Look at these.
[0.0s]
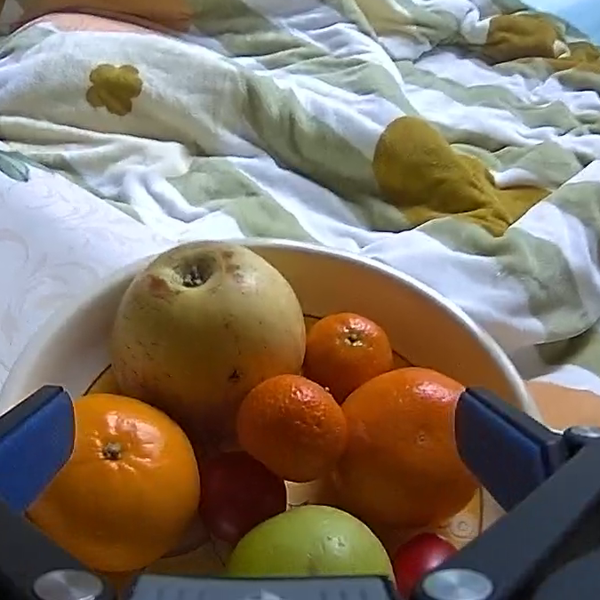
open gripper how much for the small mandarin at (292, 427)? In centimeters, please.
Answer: 3.5 centimeters
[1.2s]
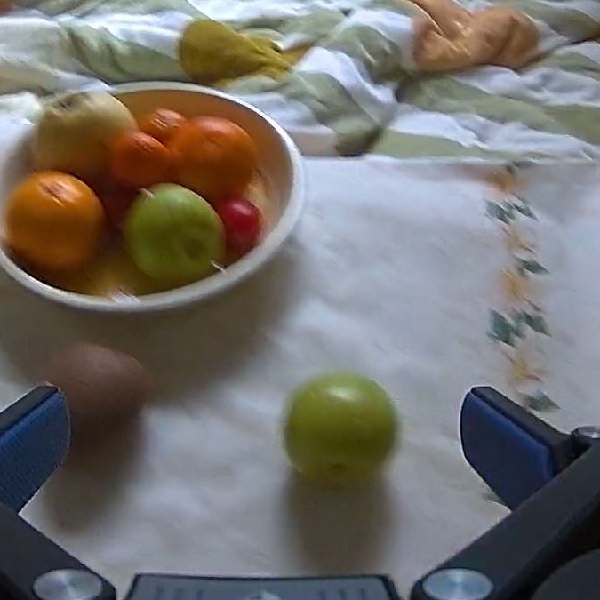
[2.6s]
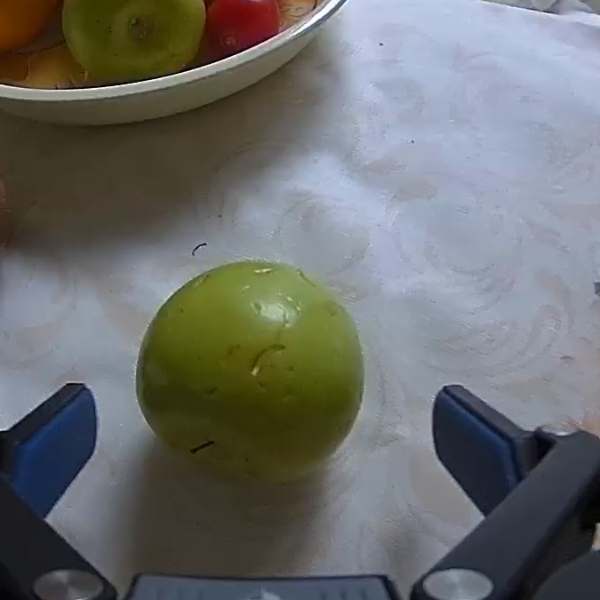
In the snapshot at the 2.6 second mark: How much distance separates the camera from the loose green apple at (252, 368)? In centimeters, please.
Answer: 12.0 centimeters
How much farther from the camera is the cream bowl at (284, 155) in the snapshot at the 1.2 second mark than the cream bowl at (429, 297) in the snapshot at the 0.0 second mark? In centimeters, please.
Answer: 14.1 centimeters
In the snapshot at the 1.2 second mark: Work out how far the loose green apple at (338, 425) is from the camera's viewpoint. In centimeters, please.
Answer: 27.2 centimeters
